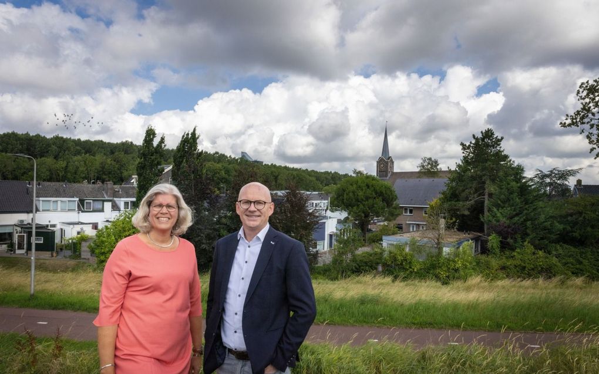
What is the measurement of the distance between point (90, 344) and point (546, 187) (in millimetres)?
35821

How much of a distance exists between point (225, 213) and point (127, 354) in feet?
59.2

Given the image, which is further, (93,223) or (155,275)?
(93,223)

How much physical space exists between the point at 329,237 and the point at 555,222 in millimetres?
19908

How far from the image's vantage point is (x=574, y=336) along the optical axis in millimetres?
6840

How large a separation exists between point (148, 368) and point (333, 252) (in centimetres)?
1840

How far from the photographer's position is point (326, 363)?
4.21 m

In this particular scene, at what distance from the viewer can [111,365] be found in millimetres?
2512

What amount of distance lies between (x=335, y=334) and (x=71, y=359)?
4381mm

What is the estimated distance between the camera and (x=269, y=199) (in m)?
2.87

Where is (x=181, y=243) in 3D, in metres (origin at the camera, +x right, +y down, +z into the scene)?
(-0.89, 0.43, 2.88)

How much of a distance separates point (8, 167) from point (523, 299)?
3363 inches

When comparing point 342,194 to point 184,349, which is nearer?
point 184,349

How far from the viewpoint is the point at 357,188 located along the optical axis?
39.5 m

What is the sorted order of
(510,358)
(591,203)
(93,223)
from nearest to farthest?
(510,358) < (591,203) < (93,223)

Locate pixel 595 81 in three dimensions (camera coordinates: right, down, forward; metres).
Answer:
(11.29, -4.01, 14.46)

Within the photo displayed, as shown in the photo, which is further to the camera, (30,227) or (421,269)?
(30,227)

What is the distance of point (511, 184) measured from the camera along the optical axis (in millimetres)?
24969

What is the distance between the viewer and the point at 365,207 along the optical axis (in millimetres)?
38406

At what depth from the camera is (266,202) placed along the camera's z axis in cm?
284

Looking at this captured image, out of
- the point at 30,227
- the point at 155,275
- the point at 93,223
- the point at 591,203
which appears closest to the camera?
the point at 155,275

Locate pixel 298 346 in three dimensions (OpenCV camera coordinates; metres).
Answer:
(-0.01, 1.10, 2.62)

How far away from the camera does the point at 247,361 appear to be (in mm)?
2693
